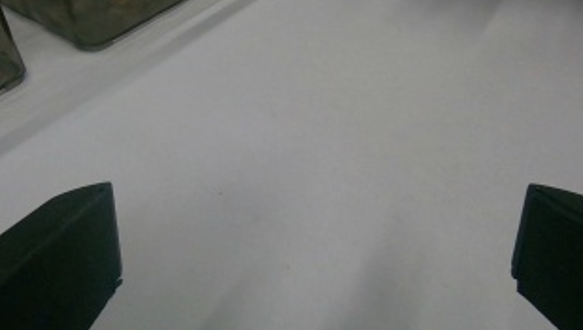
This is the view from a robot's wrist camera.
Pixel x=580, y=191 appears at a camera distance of 19 centimeters.
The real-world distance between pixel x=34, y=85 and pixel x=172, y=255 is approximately 11 centimeters.
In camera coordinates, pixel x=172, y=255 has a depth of 14 centimeters.
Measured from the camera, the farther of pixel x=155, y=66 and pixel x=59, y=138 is pixel x=155, y=66.
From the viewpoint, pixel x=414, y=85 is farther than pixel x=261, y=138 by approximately 4 centimeters.
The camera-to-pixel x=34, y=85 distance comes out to 18 centimeters.
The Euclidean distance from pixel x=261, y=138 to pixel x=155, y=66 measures 7 centimeters.
